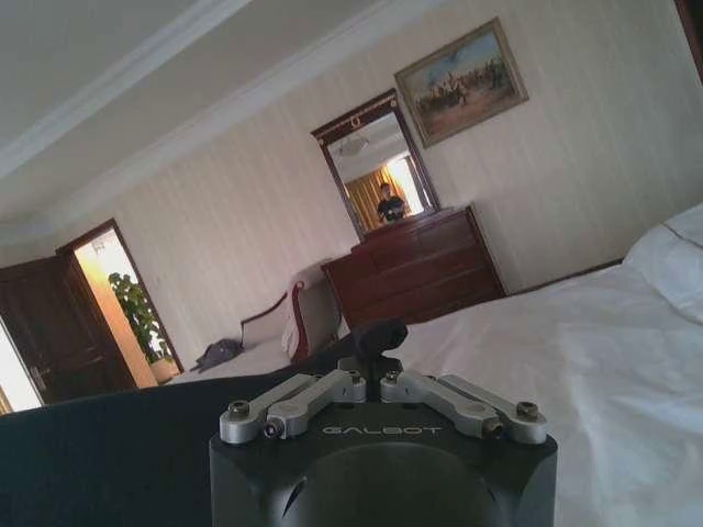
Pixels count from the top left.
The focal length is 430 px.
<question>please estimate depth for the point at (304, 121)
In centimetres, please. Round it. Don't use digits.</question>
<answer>three hundred fifty-three centimetres</answer>
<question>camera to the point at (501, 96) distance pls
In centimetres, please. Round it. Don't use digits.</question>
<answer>three hundred five centimetres</answer>
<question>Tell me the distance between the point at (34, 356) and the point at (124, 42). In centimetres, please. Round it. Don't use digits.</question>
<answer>three hundred eleven centimetres</answer>
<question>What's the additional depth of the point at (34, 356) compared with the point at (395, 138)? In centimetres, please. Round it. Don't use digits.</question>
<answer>seventy-four centimetres</answer>
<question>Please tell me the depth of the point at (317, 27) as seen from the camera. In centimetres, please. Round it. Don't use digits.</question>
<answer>three hundred eleven centimetres</answer>
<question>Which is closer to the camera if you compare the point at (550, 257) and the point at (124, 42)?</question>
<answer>the point at (124, 42)</answer>
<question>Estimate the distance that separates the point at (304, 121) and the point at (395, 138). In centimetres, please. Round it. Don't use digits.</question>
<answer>seventy-nine centimetres</answer>
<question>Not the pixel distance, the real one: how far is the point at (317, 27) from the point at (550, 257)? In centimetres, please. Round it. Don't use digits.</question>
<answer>two hundred forty-one centimetres</answer>
